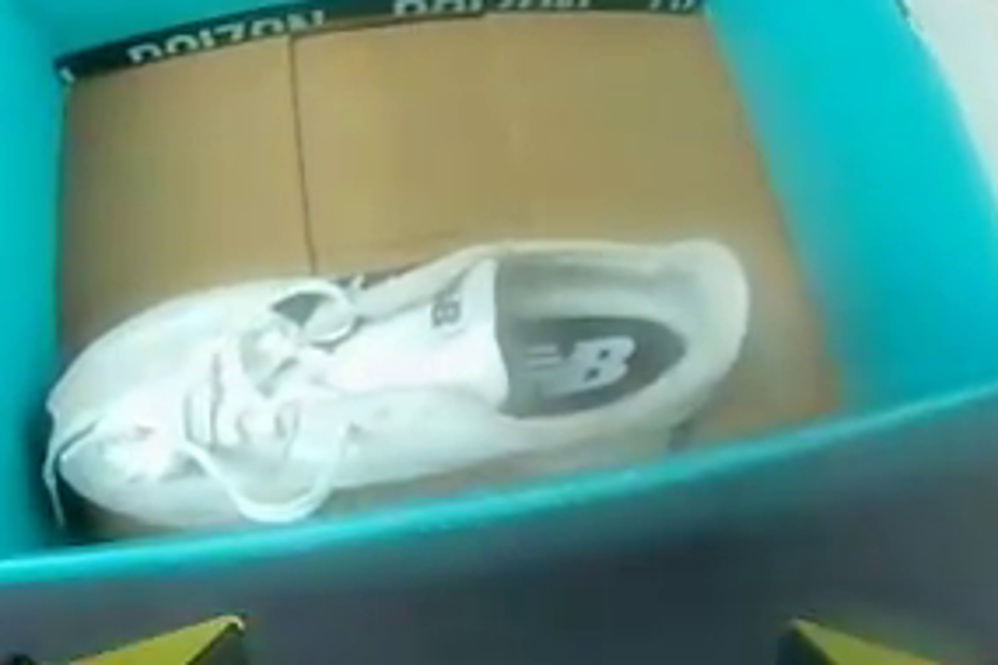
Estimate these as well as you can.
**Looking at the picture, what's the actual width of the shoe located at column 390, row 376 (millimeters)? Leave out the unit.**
70

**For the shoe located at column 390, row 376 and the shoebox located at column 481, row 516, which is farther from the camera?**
shoe

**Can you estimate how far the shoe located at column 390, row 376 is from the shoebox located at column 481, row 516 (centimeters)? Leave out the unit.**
7

